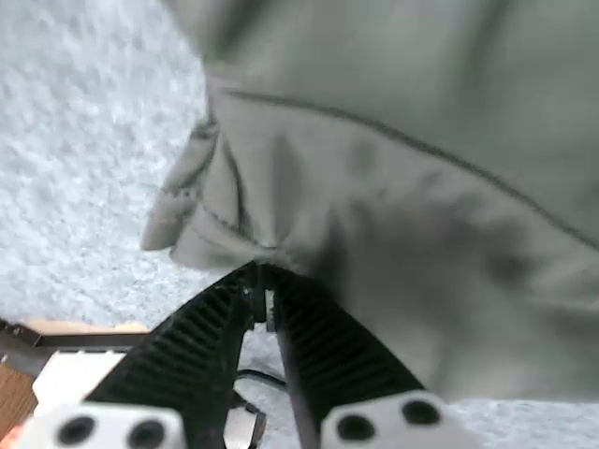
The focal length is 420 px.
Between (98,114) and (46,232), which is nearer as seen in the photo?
(98,114)

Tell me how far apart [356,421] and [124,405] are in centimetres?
4.3

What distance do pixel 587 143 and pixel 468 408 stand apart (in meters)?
0.118

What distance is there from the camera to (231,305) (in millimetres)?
110

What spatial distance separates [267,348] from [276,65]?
0.108 metres

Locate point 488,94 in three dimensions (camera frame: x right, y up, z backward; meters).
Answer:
(0.039, 0.025, -0.085)

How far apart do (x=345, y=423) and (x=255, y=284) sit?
0.171ft

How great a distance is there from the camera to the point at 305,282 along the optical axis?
4.73 inches

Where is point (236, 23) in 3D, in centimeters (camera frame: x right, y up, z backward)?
(-1.1, 3.9, -8.4)

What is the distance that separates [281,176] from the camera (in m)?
0.107

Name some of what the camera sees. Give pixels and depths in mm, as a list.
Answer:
- shirt [420, 188]: 102 mm

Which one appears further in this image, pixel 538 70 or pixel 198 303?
pixel 198 303

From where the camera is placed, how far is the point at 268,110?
95mm

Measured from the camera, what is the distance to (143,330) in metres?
0.169

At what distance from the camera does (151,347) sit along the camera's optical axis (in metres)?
0.094

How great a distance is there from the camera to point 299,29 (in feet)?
0.274

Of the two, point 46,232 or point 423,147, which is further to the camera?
point 46,232

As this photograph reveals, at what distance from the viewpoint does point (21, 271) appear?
154 millimetres
